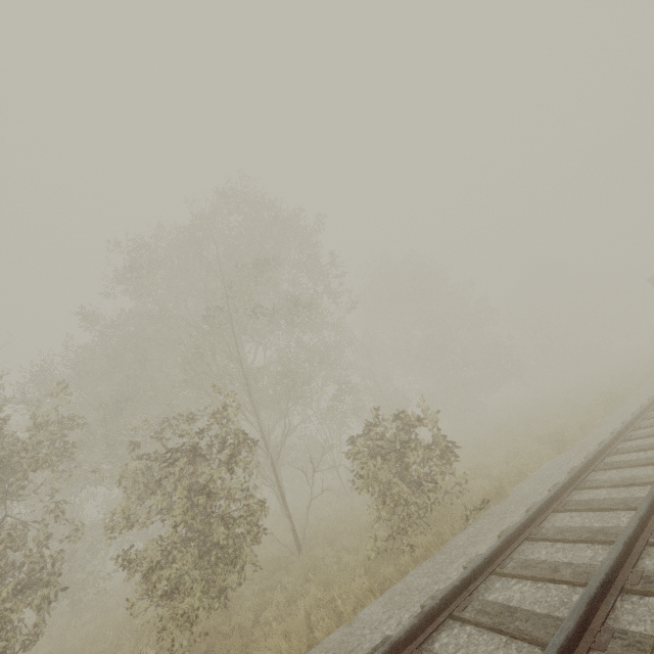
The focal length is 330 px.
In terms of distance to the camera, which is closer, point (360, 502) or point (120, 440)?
point (120, 440)

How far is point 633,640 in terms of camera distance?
2.75 meters

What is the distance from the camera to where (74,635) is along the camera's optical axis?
10703 mm

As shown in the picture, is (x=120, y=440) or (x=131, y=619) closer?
(x=131, y=619)

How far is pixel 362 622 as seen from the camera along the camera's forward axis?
488cm

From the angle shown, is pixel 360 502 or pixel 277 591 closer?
pixel 277 591

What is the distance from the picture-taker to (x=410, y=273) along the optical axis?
3247 cm

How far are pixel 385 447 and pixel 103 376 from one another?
47.8 ft

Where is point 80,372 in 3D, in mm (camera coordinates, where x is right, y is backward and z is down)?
(-11538, -15289, 2126)

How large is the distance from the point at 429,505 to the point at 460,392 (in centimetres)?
2214

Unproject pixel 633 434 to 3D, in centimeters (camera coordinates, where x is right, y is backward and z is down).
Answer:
(749, -801, 264)

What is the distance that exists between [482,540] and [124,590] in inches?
600

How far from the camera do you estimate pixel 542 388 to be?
111 feet

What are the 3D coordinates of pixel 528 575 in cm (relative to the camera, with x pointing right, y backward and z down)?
(255, -413, 314)

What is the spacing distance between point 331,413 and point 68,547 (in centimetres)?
1298

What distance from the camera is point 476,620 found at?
3684mm

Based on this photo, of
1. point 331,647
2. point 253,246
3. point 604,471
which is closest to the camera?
point 331,647

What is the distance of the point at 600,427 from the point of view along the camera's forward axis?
35.8 ft

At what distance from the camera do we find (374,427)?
879cm

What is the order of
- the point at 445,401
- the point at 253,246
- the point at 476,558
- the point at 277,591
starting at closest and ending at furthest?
the point at 476,558 < the point at 277,591 < the point at 253,246 < the point at 445,401

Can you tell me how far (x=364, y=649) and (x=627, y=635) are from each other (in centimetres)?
279
